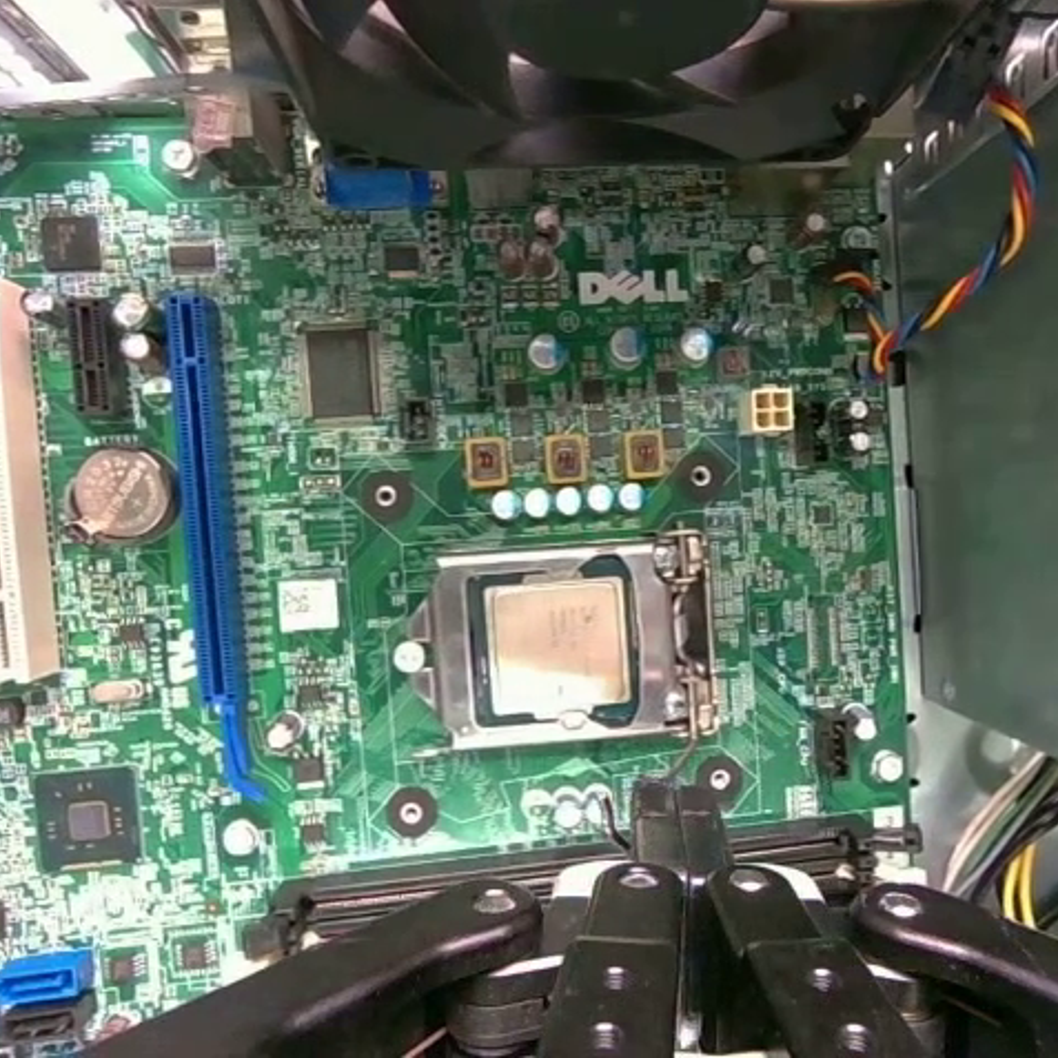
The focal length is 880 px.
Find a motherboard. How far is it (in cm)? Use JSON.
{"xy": [329, 304], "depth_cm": 20.4}
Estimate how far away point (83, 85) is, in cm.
18.1
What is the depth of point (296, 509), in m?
0.204
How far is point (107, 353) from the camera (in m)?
0.188
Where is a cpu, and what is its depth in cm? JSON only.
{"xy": [560, 650], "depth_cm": 20.7}
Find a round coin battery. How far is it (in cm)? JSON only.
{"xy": [116, 493], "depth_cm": 19.3}
